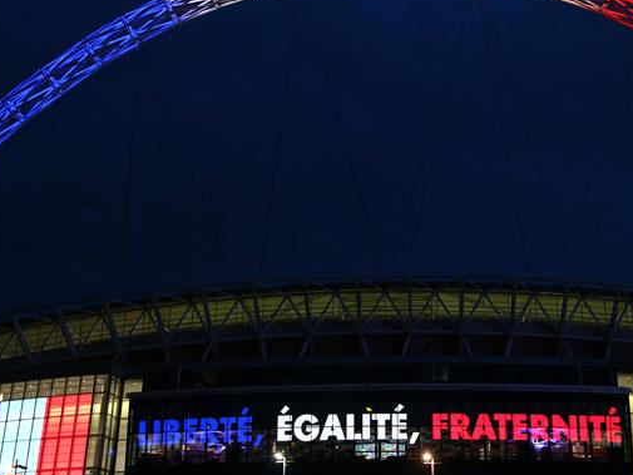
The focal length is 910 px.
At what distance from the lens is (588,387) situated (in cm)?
7148

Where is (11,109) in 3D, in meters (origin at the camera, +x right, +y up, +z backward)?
(-16.85, 7.14, -52.14)

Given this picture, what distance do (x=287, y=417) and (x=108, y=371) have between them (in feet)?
51.7

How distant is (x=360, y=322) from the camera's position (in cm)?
7946

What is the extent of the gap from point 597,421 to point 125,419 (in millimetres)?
39015

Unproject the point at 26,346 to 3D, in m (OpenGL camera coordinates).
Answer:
(-24.70, -9.30, -81.16)

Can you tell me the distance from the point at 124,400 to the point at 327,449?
1871 centimetres

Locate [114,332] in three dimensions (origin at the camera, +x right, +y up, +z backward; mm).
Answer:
(-17062, -8067, -79851)

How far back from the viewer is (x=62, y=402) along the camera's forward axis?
255 ft

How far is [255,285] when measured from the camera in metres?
79.0

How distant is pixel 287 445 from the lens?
73512mm

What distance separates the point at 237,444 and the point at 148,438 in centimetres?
730

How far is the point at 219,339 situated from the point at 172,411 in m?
7.60

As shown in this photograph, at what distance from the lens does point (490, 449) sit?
7100cm

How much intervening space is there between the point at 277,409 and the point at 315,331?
8.08 m

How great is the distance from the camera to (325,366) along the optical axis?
78.7m

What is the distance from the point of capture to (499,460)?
70537mm

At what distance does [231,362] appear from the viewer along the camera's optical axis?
7778cm
